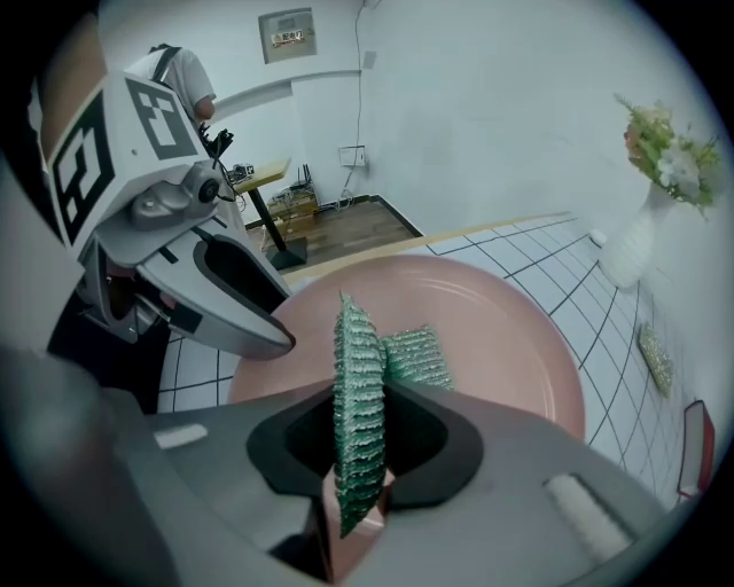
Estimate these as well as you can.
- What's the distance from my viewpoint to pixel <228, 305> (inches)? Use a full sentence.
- Relative to the camera, pixel <228, 305> sits at a depth of 3.1 inches.
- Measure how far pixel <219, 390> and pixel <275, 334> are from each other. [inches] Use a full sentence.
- A string stretched from pixel <219, 390> to pixel <275, 334> would measure 3.9 inches.
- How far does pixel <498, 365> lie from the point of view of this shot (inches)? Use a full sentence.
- The depth at pixel <498, 365> is 4.4 inches.
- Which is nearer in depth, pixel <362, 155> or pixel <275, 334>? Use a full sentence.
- Between pixel <362, 155> and pixel <275, 334>, the one more in the foreground is pixel <275, 334>.
